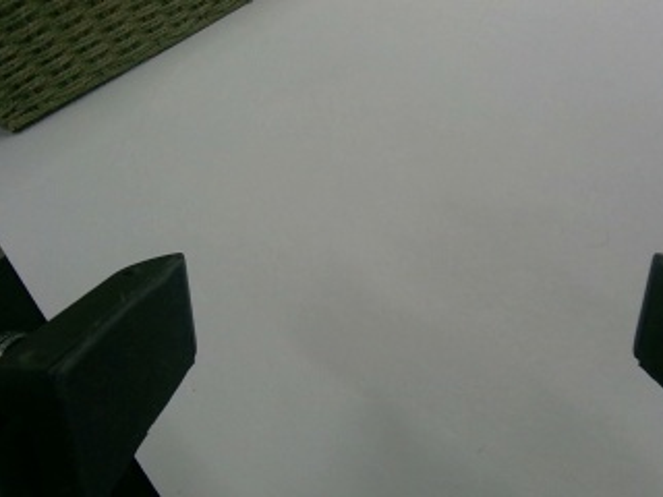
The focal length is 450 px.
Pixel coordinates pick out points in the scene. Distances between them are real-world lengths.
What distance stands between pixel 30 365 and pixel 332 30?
0.379 metres

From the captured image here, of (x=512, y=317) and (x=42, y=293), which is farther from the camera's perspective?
(x=42, y=293)

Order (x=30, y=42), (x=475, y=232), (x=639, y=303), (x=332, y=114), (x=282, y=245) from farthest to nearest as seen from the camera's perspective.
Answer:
(x=30, y=42), (x=332, y=114), (x=282, y=245), (x=475, y=232), (x=639, y=303)

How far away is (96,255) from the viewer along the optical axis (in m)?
0.279

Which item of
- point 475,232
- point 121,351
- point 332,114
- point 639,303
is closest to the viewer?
point 121,351

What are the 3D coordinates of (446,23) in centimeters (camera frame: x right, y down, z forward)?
(9.2, -17.9, 35.1)

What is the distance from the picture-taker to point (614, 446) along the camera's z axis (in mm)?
160

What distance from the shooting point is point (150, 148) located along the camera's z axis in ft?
1.086

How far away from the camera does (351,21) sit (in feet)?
1.254

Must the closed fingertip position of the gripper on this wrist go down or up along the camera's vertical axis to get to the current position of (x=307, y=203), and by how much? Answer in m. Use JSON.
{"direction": "up", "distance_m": 0.033}

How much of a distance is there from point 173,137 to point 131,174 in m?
0.040

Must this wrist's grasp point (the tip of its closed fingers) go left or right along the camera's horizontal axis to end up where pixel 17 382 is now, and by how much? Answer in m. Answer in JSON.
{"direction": "left", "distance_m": 0.056}

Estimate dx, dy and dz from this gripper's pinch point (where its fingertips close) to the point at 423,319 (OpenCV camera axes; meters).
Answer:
(0.025, 0.027, 0.098)

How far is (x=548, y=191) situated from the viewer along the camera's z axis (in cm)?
23.5

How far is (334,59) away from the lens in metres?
0.353

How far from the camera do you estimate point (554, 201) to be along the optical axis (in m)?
0.230

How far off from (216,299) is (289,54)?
0.737 ft

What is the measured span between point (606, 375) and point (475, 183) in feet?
0.396

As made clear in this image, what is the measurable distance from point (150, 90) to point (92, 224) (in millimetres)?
140

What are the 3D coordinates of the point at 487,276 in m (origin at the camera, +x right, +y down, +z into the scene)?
(0.076, 0.014, 0.214)

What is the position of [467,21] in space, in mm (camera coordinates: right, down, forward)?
(108, -180, 348)

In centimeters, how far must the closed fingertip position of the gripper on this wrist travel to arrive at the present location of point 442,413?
9.8

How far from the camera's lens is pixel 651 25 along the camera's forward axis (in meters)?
0.298

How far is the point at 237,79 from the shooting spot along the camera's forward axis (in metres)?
0.362

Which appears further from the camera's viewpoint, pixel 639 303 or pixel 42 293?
pixel 42 293

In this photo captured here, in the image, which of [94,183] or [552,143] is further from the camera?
[94,183]
